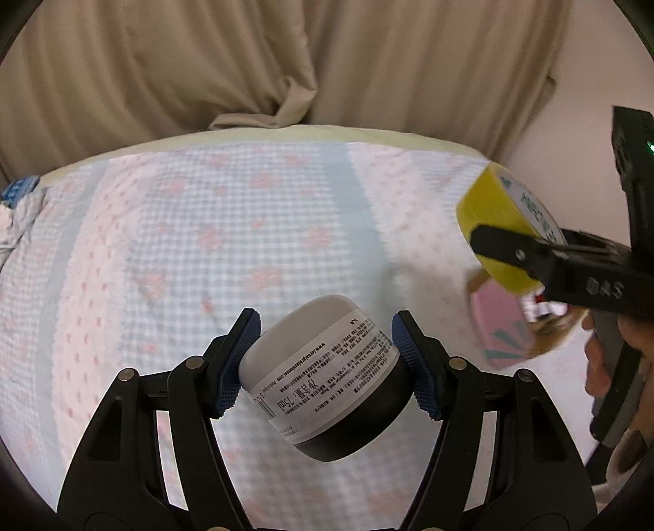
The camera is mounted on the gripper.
I'd like the distance from the camera to the spot at pixel (324, 112). Answer: 671 mm
distance camera the spot at pixel (211, 221) Answer: 409 mm
Does the spot at pixel (267, 447) fall at a range of less than 360 mm from the camera? Reply YES or NO. Answer: YES
Given the spot at pixel (383, 107) and the spot at pixel (362, 228), return the one farther from the camera. Answer: The spot at pixel (383, 107)
In three-dimensional space, how far apart are the spot at pixel (324, 112) and the spot at pixel (362, 228)? Answer: 432 mm
Say the depth of the spot at pixel (435, 119). Answer: 784 mm
distance from camera to the spot at pixel (251, 363)? Answer: 83 mm
